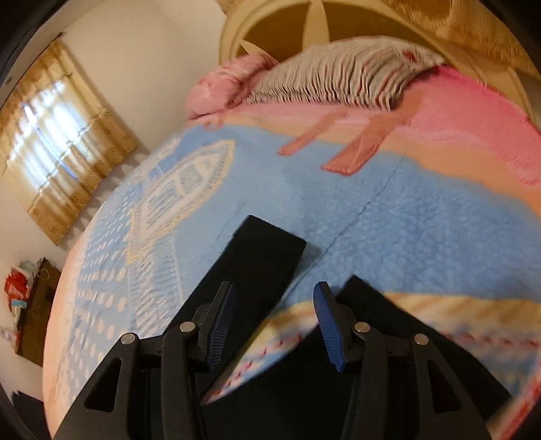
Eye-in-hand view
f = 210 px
**Check which of pixel (146, 104) and pixel (111, 230) is farther from the camera.**
Pixel (146, 104)

**Check which of pixel (247, 137) and pixel (289, 313) is farther from the camera.**
Pixel (247, 137)

**Check which of pixel (310, 214) and pixel (324, 136) is farther from the camera.**
Pixel (324, 136)

**Using depth, how far is pixel (373, 122) from pixel (310, 214) (centimetres)?**
About 18.5 cm

